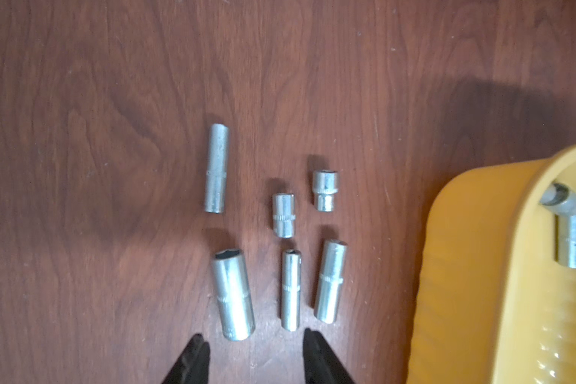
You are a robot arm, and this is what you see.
> If the small socket at <325, 179> tows the long socket at <215, 192> behind it, which way is the pair heading in the image, left or right?
right
> Making a two-panel strip of the small socket at <325, 179> and the long socket at <215, 192> arranged as they are in the photo, which panel goes on the right, the long socket at <215, 192> or the small socket at <325, 179>?
the small socket
